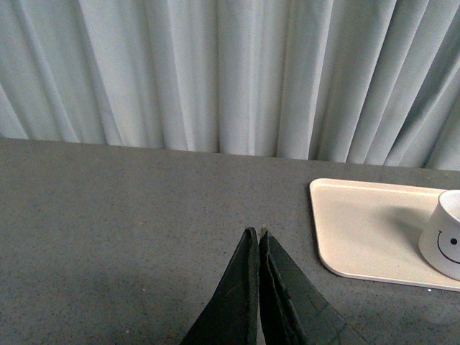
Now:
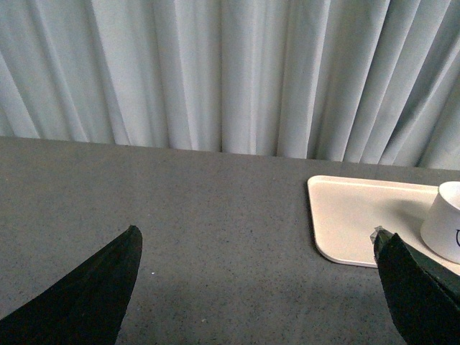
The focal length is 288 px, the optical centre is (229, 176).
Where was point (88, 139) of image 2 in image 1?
[78, 140]
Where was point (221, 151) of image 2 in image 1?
[218, 152]
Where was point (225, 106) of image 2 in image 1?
[222, 104]
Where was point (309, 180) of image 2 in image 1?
[311, 183]
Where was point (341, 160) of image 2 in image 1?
[344, 161]
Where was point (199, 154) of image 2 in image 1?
[195, 155]
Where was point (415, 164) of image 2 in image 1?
[422, 165]
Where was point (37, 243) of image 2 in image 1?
[20, 256]
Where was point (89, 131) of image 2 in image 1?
[79, 132]
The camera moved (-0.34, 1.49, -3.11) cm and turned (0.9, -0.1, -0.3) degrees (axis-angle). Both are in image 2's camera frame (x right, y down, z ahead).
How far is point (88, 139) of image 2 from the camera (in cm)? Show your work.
Same point in image 1: (78, 140)
Lens distortion: small
Without the rotation = (78, 140) rotated by (-0.9, 0.1, 0.3) degrees = (79, 144)
Disparity in x = 79 − 88 = -9 px, too small to triangulate
Depth ≈ 72.3 cm
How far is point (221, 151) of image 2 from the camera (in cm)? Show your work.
Same point in image 1: (218, 152)
Lens distortion: small
Without the rotation = (218, 152) rotated by (-0.9, 0.1, 0.3) degrees = (219, 156)
Disparity in y = 156 − 151 = 5 px, too small to triangulate
Depth ≈ 71.3 cm
